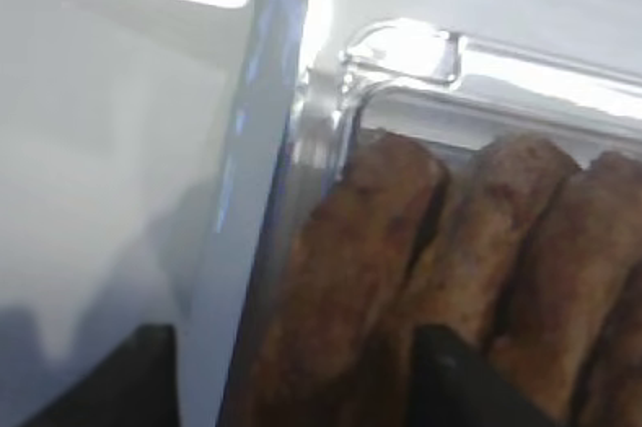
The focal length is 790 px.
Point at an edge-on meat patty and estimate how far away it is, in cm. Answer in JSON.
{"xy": [608, 214], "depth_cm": 14.3}
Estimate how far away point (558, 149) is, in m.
0.150
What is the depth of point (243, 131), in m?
0.178
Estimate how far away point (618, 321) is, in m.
0.142
